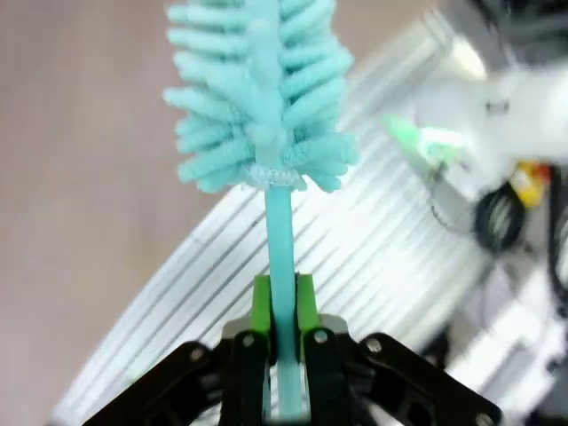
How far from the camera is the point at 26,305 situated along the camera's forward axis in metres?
0.262

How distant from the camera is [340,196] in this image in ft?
1.530

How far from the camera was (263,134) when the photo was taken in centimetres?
9.9

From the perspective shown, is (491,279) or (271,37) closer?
(271,37)

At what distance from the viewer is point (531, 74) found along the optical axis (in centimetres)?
27.2

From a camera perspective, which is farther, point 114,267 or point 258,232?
point 258,232

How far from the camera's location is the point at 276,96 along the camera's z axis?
0.098 m

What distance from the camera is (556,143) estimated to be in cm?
25.2

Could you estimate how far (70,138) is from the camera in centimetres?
24.1

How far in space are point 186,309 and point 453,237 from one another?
471mm

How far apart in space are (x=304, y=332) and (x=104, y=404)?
580 mm

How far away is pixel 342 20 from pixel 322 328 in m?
0.279

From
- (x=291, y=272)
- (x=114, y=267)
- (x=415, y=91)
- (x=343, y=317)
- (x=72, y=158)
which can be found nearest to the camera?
(x=291, y=272)

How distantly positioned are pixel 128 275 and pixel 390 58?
45.4 centimetres

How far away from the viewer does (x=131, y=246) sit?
0.278 metres

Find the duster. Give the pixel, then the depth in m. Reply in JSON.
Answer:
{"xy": [258, 80], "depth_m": 0.097}

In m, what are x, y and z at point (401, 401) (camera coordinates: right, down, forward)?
(0.037, 0.059, 0.087)

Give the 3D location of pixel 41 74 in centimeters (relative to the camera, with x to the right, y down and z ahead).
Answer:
(-22.8, -13.3, 21.7)
